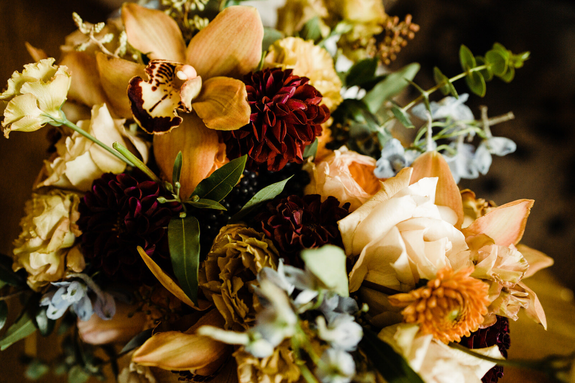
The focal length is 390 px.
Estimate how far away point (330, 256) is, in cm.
17.3
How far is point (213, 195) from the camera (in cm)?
24.2
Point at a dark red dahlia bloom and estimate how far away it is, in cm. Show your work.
Position in the image: (126, 225)
Endpoints: (123, 173), (128, 280)
Apparent size = √((128 - 123)² + (280 - 173)²) = 107 px
True size ≈ 7.0 cm
Depth = focal length · true size / apparent size = 390 · 7.0 / 107 = 25.5 cm
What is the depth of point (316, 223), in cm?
23.7
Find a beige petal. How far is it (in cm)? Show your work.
Position in the image: (183, 347)
Endpoints: (132, 359), (228, 345)
Apparent size = √((228 - 132)² + (359 - 345)²) = 97 px
True size ≈ 5.4 cm
Depth = focal length · true size / apparent size = 390 · 5.4 / 97 = 21.7 cm
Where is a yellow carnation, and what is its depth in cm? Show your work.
Position in the image: (307, 66)
Endpoints: (275, 42), (341, 98)
Apparent size = √((341 - 275)² + (98 - 42)²) = 87 px
True size ≈ 6.8 cm
Depth = focal length · true size / apparent size = 390 · 6.8 / 87 = 30.5 cm
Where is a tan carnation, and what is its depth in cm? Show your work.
Position in the image: (236, 272)
Endpoints: (227, 329), (243, 225)
Apparent size = √((243 - 227)² + (329 - 225)²) = 105 px
True size ≈ 6.2 cm
Depth = focal length · true size / apparent size = 390 · 6.2 / 105 = 23.0 cm
